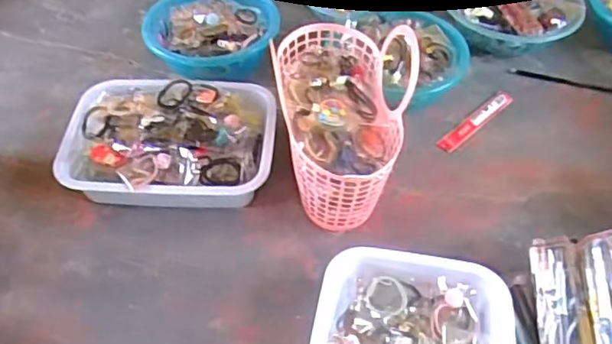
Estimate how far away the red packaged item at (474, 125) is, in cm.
93.8
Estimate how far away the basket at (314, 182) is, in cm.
79.3
